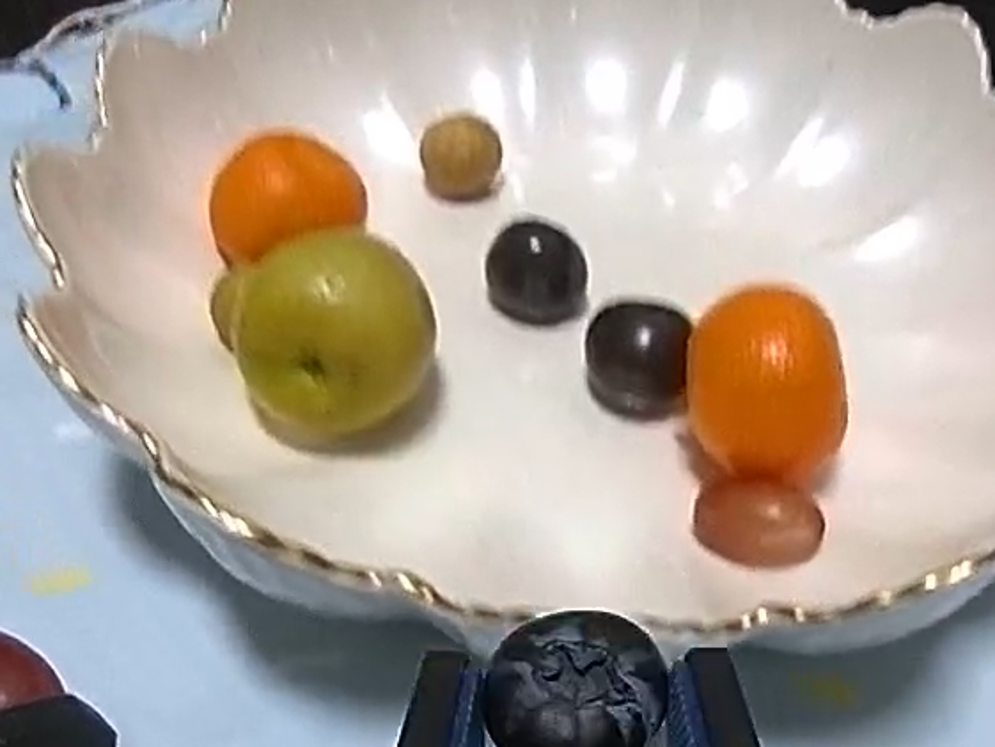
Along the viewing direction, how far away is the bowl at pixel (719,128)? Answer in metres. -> I'd estimate 0.352 m.
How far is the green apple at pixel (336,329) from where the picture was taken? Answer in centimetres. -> Close to 23.8 cm.
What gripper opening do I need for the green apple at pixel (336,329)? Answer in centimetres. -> About 4.7 cm.
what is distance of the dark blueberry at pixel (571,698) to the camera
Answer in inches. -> It's roughly 4.6 in from the lens.
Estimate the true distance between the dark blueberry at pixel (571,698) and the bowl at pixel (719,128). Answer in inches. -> 10.5 in or so.
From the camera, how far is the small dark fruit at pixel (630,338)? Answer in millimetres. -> Roughly 266 mm from the viewpoint.
